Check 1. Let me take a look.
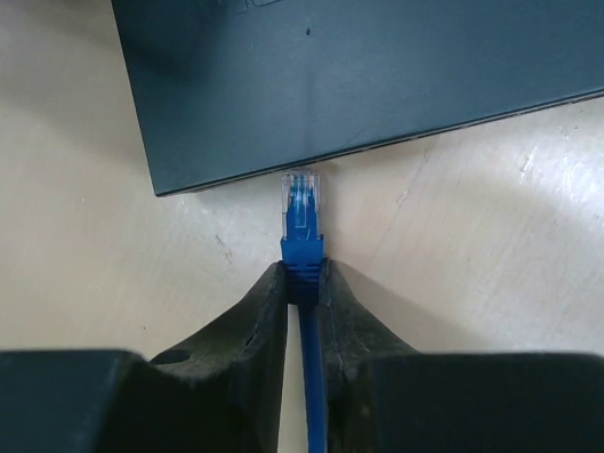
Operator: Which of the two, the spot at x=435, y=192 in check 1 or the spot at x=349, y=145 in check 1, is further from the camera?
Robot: spot at x=435, y=192 in check 1
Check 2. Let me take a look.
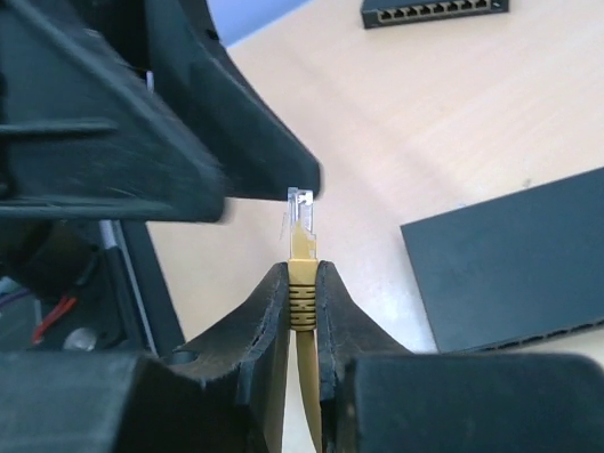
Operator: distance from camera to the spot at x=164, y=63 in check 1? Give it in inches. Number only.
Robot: 5.1
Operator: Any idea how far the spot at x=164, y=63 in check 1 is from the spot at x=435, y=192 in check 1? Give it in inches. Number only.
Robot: 3.6
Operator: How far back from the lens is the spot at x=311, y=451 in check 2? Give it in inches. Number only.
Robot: 2.5
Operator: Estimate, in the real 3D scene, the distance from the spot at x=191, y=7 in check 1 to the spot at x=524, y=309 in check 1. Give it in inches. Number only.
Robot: 5.3
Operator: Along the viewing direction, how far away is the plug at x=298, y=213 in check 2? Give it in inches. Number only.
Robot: 5.8
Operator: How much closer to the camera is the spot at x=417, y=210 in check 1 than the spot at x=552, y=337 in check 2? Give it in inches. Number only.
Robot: 5.0
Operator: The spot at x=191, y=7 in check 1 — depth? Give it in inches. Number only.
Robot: 5.0
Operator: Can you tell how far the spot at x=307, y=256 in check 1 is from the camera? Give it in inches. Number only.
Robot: 5.6
